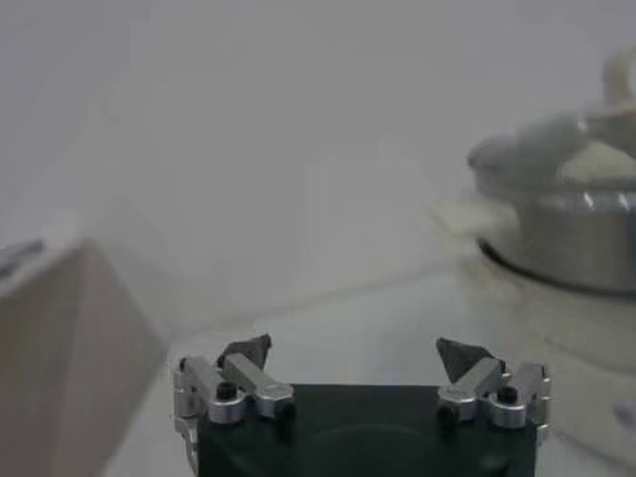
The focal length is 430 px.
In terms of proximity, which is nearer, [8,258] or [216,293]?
[8,258]

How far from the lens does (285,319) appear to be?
0.651 meters

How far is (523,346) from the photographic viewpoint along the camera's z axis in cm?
34.0

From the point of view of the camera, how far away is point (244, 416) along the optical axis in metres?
0.148

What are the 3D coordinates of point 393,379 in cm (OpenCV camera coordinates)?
(8.2, 15.2, 45.7)

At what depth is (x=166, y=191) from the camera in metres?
0.631

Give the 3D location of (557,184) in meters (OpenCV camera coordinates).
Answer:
(0.143, -0.032, 0.246)

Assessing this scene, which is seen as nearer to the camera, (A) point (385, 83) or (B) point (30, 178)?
(A) point (385, 83)

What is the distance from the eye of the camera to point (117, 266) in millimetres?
667

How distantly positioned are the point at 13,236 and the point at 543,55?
0.804m

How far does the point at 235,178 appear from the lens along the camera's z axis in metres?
0.623

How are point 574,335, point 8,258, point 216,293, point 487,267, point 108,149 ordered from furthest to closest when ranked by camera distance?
1. point 216,293
2. point 108,149
3. point 8,258
4. point 487,267
5. point 574,335

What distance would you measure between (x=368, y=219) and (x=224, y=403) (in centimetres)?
51.2

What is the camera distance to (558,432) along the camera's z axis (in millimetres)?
332

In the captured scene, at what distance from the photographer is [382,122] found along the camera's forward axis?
59.4cm

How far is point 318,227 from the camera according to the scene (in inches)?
25.29

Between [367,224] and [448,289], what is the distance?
151mm

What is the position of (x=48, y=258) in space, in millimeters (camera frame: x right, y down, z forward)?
(-344, 26, 558)

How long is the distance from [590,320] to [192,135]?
528 millimetres

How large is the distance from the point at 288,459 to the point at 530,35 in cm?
61.3

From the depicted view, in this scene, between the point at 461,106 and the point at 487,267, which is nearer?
the point at 487,267

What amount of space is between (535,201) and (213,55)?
0.470 meters

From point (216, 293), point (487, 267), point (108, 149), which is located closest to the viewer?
point (487, 267)
